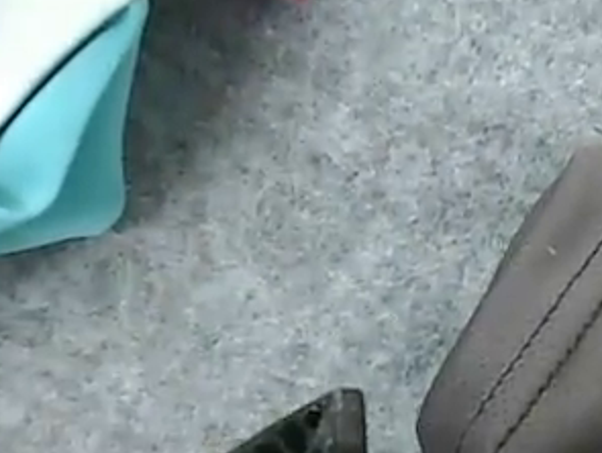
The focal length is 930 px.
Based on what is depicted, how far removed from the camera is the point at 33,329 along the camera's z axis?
0.166 metres

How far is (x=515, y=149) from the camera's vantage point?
0.541 feet

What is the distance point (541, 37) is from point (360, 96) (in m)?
0.035

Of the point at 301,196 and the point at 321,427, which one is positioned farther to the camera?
the point at 301,196

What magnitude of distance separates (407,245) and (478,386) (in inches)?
1.13

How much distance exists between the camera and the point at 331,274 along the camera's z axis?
16.5 cm

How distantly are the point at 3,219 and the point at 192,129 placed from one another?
1.61 inches

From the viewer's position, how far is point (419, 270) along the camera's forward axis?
16.4 cm

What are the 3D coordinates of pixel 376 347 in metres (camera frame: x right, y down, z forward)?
(0.013, 0.022, 0.163)

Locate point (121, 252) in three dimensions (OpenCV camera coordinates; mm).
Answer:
(-31, 5, 166)

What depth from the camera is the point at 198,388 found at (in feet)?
0.538

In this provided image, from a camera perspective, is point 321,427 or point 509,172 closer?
point 321,427

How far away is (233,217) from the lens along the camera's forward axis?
0.545 feet

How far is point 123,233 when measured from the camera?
167 millimetres

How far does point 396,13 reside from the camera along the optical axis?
168 millimetres

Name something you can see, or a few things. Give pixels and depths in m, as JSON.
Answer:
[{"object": "rolled cuff", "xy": [574, 323], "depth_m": 0.149}]
